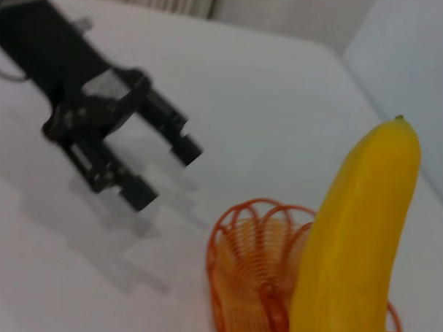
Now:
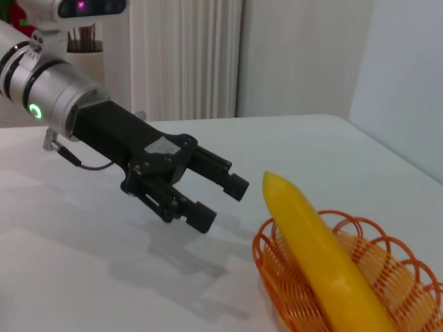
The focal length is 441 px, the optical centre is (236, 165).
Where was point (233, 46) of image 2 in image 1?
out of view
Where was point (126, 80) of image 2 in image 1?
out of view
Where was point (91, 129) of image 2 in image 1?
[12, 39]
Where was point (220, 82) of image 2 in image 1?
out of view
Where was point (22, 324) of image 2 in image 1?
out of view
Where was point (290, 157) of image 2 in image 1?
[262, 98]
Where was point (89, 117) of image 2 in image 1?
[11, 20]
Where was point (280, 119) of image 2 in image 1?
[262, 38]
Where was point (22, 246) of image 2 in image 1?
out of view
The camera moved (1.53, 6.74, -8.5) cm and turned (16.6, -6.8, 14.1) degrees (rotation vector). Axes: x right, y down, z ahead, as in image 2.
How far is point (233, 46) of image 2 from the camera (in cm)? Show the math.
In image 1: out of view, so can't triangulate
Depth by eye ≈ 173.2 cm
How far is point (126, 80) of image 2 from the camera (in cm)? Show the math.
In image 1: out of view, so can't triangulate
Depth by eye ≈ 169.7 cm
